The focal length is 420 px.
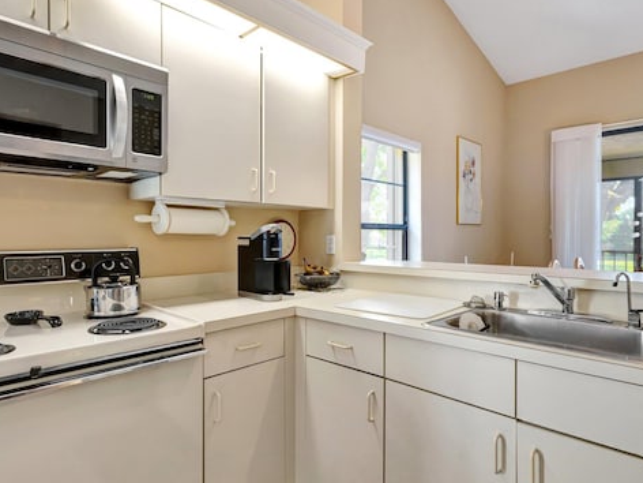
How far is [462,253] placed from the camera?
4.56m

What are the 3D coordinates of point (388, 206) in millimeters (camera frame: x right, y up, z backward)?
(607, 318, -3856)

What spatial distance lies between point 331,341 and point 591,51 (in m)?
4.80

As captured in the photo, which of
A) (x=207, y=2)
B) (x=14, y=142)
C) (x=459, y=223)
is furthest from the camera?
(x=459, y=223)

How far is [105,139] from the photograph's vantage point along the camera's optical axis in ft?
4.57

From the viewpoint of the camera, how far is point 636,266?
470cm

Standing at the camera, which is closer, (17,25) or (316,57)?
(17,25)

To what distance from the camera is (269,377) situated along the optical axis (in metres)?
1.66

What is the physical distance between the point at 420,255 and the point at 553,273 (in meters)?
2.23

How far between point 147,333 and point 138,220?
0.67 m

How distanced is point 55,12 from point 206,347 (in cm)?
121

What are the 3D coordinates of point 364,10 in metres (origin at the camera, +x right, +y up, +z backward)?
(0.33, 1.78, -3.25)

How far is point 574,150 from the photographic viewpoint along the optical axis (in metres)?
4.91

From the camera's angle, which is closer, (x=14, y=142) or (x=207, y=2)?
(x=14, y=142)

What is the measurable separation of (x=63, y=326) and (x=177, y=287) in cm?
64

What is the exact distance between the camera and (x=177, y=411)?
4.42 ft

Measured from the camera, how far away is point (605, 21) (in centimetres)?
424

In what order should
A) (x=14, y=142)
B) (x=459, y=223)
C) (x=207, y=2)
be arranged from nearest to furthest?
(x=14, y=142) → (x=207, y=2) → (x=459, y=223)

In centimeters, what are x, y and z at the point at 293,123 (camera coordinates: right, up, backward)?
(-14, 59, -210)

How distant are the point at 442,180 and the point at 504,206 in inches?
66.0

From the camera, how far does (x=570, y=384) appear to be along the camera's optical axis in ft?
3.67

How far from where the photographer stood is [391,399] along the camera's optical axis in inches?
57.9

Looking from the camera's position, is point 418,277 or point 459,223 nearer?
point 418,277
